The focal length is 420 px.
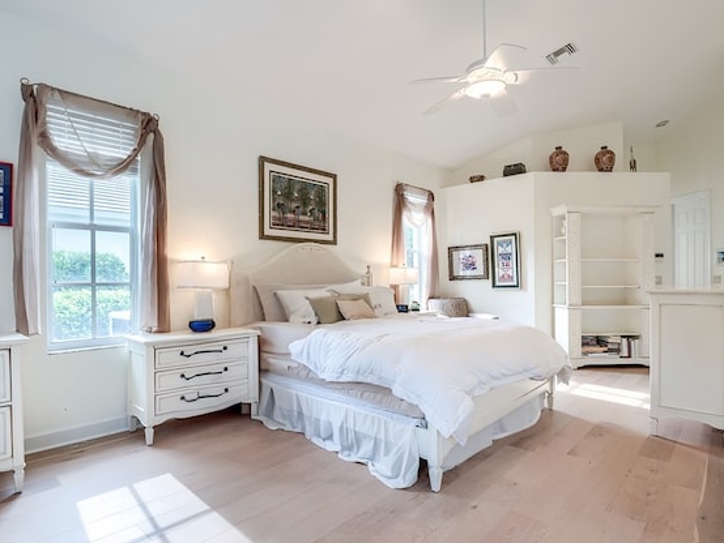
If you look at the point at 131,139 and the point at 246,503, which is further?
the point at 131,139

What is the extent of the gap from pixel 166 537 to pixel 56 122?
271 centimetres

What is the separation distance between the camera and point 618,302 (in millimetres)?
5774

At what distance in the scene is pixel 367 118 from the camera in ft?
15.6

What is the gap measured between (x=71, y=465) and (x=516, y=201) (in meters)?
5.58

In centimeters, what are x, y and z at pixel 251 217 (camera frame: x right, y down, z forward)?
(-107, -52, 403)

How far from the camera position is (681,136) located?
6.58 meters

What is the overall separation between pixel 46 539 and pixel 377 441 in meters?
1.67

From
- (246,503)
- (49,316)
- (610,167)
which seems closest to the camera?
(246,503)

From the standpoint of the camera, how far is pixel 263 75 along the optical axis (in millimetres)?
3689

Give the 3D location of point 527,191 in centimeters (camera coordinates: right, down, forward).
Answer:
(219, -106, 577)

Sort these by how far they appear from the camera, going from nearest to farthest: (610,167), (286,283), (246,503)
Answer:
(246,503) → (286,283) → (610,167)

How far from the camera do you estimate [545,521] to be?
1988mm

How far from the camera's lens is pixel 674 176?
6693 millimetres

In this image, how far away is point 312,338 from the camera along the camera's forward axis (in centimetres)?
299

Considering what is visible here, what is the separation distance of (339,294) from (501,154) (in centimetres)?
373

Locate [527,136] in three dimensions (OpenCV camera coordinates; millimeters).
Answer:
(2275, -1865, 6028)

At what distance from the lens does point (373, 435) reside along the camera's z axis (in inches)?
101

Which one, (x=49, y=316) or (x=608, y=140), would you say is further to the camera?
(x=608, y=140)

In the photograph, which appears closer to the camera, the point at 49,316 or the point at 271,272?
the point at 49,316

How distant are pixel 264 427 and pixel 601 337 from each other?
4459 mm

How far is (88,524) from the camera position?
1884 mm

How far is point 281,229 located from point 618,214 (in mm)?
4384
